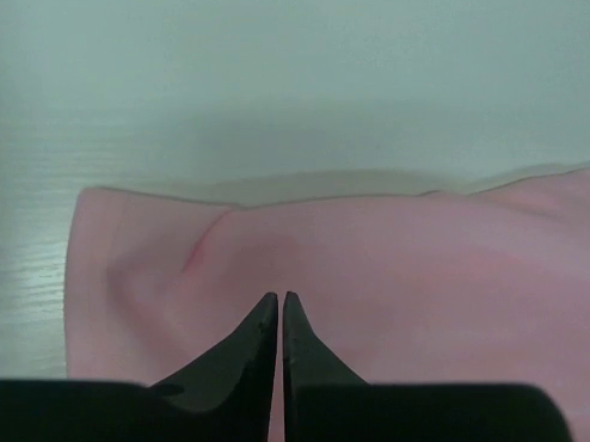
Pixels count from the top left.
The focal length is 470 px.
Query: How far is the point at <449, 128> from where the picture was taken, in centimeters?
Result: Looks like 23.5 centimetres.
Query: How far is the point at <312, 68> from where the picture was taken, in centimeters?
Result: Looks like 21.9 centimetres.
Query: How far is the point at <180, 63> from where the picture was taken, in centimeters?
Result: Looks like 20.5 centimetres.
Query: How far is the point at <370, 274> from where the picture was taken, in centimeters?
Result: Looks like 22.4 centimetres.
